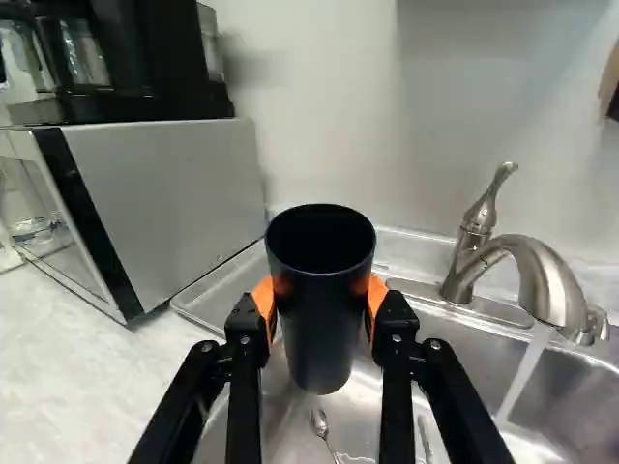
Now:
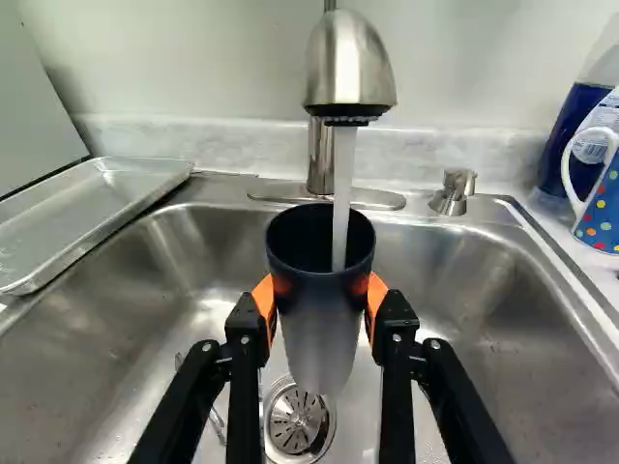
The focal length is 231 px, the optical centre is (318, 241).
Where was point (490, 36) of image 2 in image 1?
out of view
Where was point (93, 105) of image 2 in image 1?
[281, 200]
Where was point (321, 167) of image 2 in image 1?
[461, 285]
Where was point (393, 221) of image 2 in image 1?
[521, 340]
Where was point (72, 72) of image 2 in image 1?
[271, 178]
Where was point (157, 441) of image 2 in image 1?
on the gripper
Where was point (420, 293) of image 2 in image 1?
[538, 409]
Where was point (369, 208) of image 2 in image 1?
[498, 322]
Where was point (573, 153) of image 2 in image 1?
out of view
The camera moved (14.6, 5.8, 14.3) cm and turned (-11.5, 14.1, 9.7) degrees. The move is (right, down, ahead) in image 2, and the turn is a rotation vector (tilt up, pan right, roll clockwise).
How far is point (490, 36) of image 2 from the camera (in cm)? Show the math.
Match in image 1: out of view, so can't triangulate
Estimated depth ≈ 31.1 cm
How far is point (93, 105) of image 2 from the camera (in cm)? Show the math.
Match in image 1: (281, 200)
Lens distortion: too large to triangulate
Estimated depth ≈ 45.4 cm
